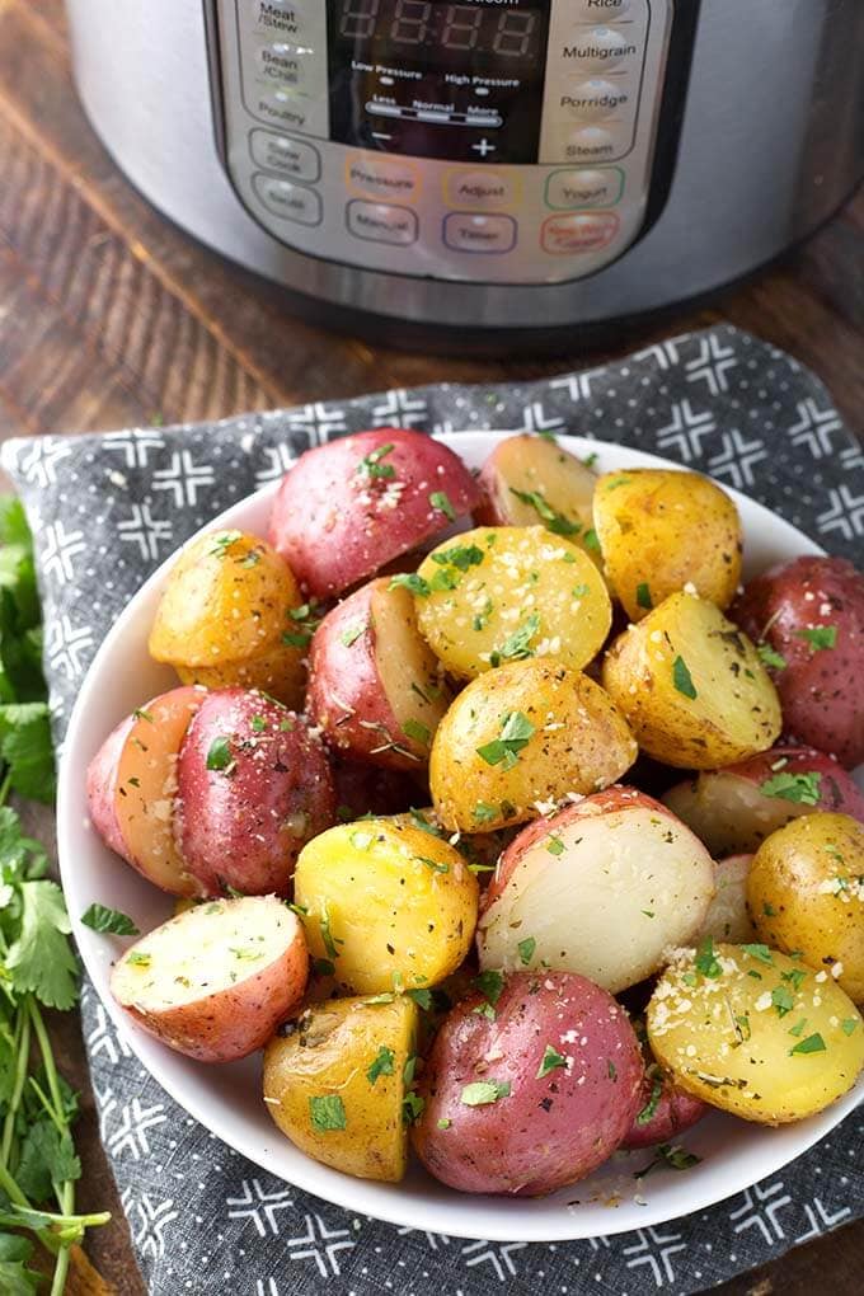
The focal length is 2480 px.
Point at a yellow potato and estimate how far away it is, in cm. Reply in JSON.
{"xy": [525, 743], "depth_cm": 56.5}
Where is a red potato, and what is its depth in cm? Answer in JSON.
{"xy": [596, 891], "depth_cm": 56.3}
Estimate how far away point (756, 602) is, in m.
0.64
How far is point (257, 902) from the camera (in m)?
0.57
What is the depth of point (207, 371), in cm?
80.1
